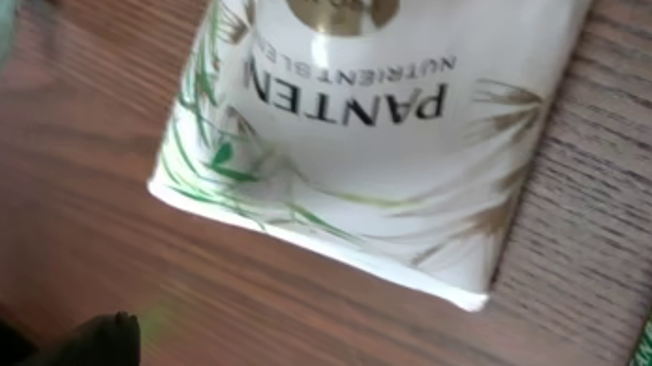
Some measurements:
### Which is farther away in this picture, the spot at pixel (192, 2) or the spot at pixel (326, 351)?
spot at pixel (326, 351)

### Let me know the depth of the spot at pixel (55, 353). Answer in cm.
8.3

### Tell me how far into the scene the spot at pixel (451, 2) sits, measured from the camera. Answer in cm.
6.6

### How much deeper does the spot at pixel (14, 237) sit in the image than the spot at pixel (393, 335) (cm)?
12.0

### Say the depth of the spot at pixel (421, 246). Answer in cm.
10.8

